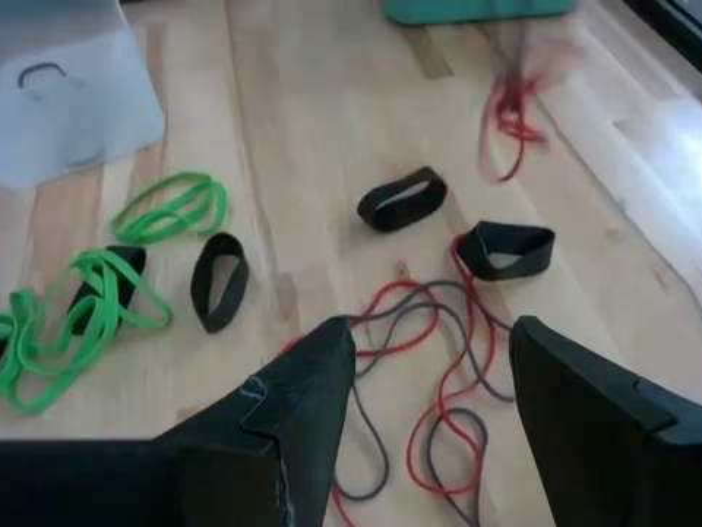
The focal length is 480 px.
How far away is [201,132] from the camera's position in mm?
351

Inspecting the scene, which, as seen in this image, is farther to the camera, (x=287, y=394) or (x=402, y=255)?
(x=402, y=255)

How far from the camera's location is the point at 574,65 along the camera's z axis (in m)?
0.359

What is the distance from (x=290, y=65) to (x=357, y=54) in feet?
0.181

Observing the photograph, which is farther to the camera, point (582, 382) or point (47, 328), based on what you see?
point (47, 328)

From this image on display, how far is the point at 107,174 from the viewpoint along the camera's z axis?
33.5 cm

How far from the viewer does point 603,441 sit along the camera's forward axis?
0.217 ft

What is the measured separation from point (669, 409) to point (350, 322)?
0.642 ft

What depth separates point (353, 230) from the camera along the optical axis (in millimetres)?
287

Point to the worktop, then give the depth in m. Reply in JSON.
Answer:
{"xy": [689, 185], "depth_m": 0.281}

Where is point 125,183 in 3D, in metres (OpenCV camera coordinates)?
(-0.149, -0.053, 0.328)

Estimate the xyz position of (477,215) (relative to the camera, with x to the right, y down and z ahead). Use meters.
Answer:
(0.078, -0.029, 0.285)

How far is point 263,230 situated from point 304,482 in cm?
23.5

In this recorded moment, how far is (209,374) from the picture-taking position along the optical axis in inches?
9.65

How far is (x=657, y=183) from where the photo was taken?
0.285m

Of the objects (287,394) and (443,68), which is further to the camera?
(443,68)

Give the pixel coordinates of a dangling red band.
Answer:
(509, 101)

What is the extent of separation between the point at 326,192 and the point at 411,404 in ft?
0.480

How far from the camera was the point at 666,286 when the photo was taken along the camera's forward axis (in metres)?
0.245
